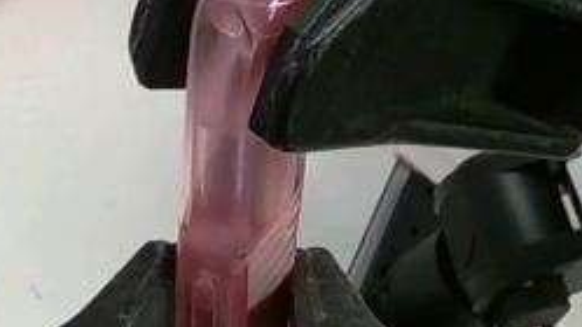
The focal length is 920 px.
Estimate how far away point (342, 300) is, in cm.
11.3
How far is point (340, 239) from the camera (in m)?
0.560
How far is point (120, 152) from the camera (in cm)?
50.6
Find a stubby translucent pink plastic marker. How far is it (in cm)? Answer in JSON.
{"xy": [244, 183], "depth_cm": 11.7}
